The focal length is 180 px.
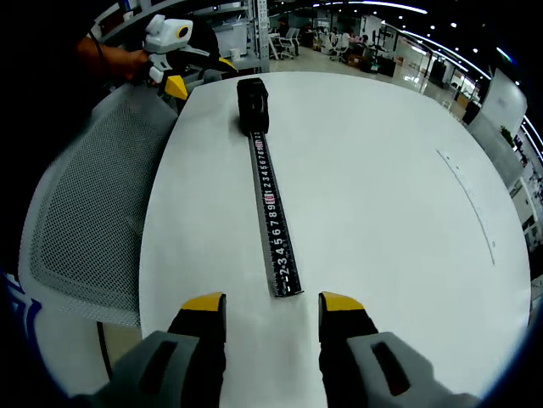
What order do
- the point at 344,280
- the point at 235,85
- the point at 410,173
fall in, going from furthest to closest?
the point at 235,85, the point at 410,173, the point at 344,280

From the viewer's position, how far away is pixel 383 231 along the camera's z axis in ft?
0.610

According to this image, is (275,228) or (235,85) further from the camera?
(235,85)

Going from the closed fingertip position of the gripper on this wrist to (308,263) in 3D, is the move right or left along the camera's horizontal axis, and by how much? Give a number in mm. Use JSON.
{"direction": "right", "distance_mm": 30}

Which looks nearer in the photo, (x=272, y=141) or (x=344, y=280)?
(x=344, y=280)

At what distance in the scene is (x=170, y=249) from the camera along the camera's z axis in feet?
0.592

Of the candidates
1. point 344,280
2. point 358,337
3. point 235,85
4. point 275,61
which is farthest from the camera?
point 275,61

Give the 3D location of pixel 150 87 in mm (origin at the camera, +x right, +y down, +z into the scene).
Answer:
(-282, -278, 262)

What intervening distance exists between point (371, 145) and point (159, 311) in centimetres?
38.8

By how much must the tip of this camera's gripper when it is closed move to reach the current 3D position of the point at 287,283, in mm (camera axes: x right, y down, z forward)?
(7, 2, 23)

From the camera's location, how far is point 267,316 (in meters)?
0.147

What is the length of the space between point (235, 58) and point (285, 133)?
0.987 meters

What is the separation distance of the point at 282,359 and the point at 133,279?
0.204m

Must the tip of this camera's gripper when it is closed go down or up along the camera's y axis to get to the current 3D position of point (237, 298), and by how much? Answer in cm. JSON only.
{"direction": "down", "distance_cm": 2.3}

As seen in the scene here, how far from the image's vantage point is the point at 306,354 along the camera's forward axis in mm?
126

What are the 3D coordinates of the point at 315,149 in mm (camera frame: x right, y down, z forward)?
(62, -93, 257)

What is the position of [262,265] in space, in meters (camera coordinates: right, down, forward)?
(-0.012, 0.055, 0.172)

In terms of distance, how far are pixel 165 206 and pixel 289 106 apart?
0.992 feet

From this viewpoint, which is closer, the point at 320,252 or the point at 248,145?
the point at 320,252

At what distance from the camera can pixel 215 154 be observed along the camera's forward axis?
257 mm

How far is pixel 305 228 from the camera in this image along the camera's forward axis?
0.192 m

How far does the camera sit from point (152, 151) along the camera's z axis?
10.77 inches

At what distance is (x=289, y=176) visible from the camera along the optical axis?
0.752 ft

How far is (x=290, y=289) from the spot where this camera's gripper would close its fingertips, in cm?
2.3

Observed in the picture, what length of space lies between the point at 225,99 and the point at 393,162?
1.276 feet

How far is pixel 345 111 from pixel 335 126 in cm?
8.0

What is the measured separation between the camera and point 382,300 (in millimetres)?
146
